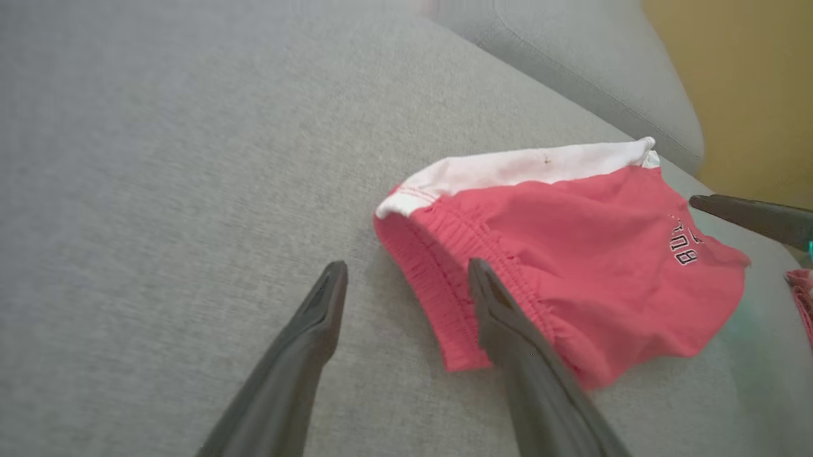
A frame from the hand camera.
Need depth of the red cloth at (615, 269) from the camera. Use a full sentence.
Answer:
Measured from the camera, the red cloth at (615, 269) is 7.4 inches away.
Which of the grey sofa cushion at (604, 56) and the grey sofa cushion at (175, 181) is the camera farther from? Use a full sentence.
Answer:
When the grey sofa cushion at (604, 56) and the grey sofa cushion at (175, 181) are compared by camera distance, the farther is the grey sofa cushion at (604, 56).
